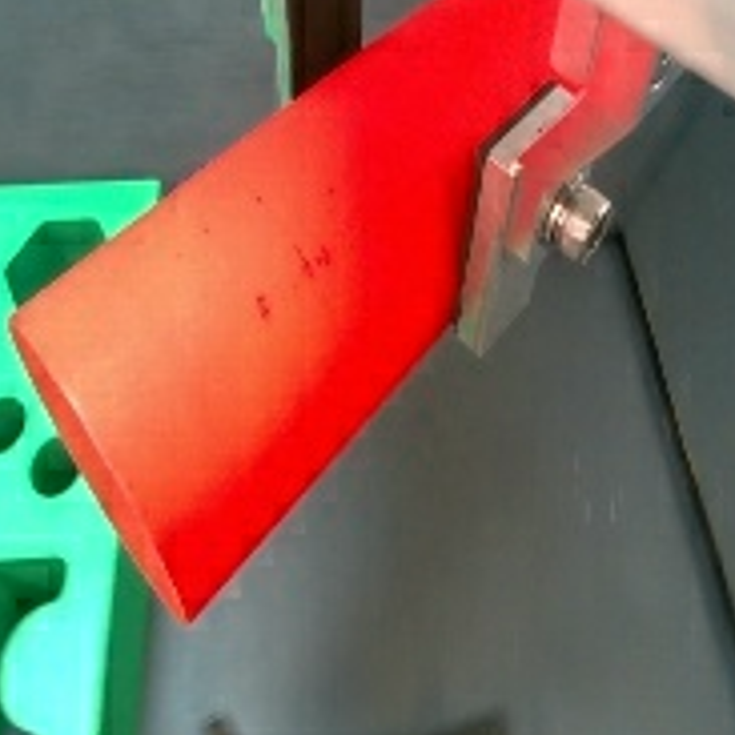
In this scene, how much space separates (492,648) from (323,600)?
7.8 cm

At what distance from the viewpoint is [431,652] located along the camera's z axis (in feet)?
0.935

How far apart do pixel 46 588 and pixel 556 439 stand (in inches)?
9.74

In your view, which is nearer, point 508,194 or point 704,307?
point 508,194

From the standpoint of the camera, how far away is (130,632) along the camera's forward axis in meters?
0.263

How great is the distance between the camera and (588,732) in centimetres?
27.4

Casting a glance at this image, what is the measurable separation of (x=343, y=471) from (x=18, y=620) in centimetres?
15.5

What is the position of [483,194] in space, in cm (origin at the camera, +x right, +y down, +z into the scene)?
(2.2, -2.4, 11.7)

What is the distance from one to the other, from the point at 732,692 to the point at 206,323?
11.18 inches

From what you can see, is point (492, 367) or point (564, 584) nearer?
point (564, 584)

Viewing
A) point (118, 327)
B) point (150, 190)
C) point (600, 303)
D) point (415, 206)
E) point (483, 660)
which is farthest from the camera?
point (600, 303)

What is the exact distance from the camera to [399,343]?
127 mm

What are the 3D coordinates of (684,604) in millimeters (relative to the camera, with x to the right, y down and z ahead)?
(149, 83, 297)

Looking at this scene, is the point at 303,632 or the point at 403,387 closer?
the point at 303,632

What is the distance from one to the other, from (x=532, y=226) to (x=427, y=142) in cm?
2.6

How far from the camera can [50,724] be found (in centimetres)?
22.2

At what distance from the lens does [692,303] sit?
336 mm

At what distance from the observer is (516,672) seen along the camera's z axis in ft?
0.928

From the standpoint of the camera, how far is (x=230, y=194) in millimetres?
113

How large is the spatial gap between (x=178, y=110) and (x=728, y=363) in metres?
0.309

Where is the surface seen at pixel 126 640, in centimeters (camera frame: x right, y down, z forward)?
(-9.9, 8.4, 25.8)

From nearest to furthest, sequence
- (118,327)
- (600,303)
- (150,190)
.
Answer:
(118,327) → (150,190) → (600,303)

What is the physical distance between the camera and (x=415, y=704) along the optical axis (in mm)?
276
